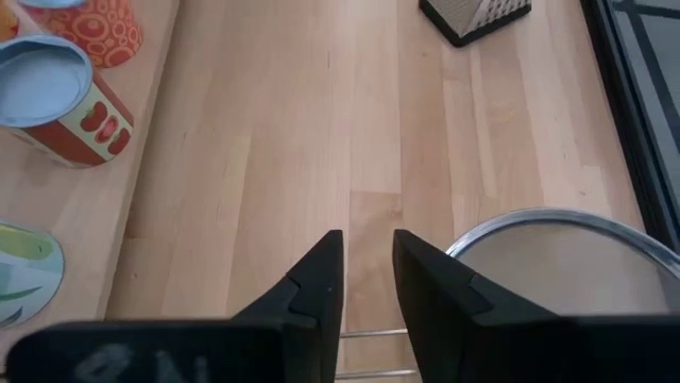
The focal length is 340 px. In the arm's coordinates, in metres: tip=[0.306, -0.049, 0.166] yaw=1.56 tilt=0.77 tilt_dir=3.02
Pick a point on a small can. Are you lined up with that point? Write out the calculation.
Small can: pixel (65, 113)
Where the gripper would land if lowered vertically: (328, 302)
Error right in the image ≈ -0.160 m
Error up in the image ≈ 0.091 m
Image right, in the arm's axes = (cos(yaw), sin(yaw)) = (cos(1.56), sin(1.56)) = (0.011, 1.000)
Image up, in the arm's axes = (-sin(yaw), cos(yaw)) = (-1.000, 0.011)
Move = error right × image right + error up × image up = -0.160 × (0.011, 1.000) + 0.091 × (-1.000, 0.011) = (-0.093, -0.159) m
New position = tip + move = (0.306, -0.049) + (-0.093, -0.159) = (0.213, -0.208) m
Distance to move = √((-0.093)² + (-0.159)²) = 0.184 m
Lined up (within 0.02 m)? 0.184 ≥ 0.02, so no
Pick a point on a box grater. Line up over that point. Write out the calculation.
Box grater: pixel (465, 19)
Where the gripper would land if lowered vertically: (328, 302)
Error right in the image ≈ 0.138 m
Error up in the image ≈ 0.280 m
Image right, in the arm's axes = (cos(yaw), sin(yaw)) = (cos(1.56), sin(1.56)) = (0.011, 1.000)
Image up, in the arm's axes = (-sin(yaw), cos(yaw)) = (-1.000, 0.011)
Move = error right × image right + error up × image up = 0.138 × (0.011, 1.000) + 0.280 × (-1.000, 0.011) = (-0.278, 0.141) m
New position = tip + move = (0.306, -0.049) + (-0.278, 0.141) = (0.028, 0.092) m
Distance to move = √((-0.278)² + 0.141²) = 0.312 m
Lined up before moving (within 0.02 m)? 0.312 ≥ 0.02, so no
